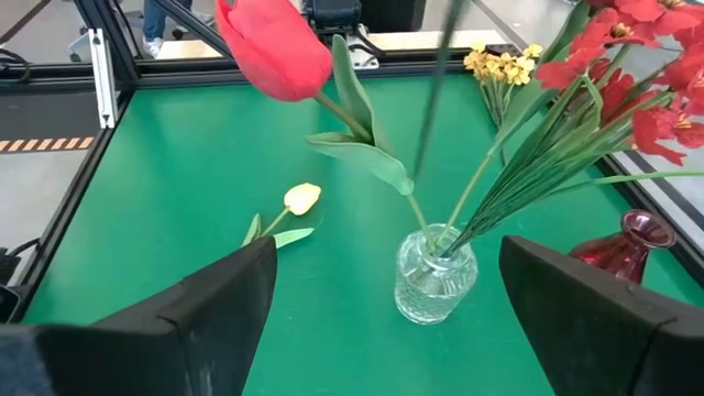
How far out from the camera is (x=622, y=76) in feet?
0.622

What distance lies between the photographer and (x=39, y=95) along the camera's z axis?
0.644 m

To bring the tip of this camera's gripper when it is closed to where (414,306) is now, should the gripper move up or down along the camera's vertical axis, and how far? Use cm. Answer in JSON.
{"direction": "down", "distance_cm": 8.7}

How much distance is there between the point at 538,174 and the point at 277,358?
27.7 centimetres

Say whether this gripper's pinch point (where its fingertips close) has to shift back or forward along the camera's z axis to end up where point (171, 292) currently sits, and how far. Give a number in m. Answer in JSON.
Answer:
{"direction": "back", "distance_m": 0.039}

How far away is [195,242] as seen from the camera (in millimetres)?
428

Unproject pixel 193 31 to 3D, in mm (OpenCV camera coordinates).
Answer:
(-260, -274, 585)

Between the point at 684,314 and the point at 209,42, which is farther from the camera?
the point at 209,42

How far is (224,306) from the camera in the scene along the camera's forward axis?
7.2 cm

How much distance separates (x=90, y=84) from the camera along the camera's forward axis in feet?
2.147

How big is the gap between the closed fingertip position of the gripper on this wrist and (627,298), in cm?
6.0

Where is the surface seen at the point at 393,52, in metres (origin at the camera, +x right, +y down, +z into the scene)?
(0.090, -0.296, 0.728)

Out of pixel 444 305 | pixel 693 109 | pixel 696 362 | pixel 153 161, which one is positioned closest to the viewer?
pixel 696 362

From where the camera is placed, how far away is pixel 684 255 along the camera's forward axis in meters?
0.414

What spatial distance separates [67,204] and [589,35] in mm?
580

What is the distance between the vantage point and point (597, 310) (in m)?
0.069

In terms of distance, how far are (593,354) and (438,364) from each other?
29.6 cm

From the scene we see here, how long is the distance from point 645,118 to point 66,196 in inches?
23.88

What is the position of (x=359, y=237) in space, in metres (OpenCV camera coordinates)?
(0.012, 0.050, 0.435)

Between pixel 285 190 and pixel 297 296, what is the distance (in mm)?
159

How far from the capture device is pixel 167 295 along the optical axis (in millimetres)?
69

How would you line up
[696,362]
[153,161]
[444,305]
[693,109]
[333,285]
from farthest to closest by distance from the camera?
[153,161] > [333,285] > [444,305] > [693,109] > [696,362]

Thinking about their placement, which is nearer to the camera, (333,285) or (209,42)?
(333,285)

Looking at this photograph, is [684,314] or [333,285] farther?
[333,285]

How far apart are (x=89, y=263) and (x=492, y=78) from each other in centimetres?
68.7

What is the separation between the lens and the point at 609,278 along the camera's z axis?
0.074 m

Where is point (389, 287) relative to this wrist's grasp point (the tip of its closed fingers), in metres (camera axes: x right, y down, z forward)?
(0.034, 0.082, 0.280)
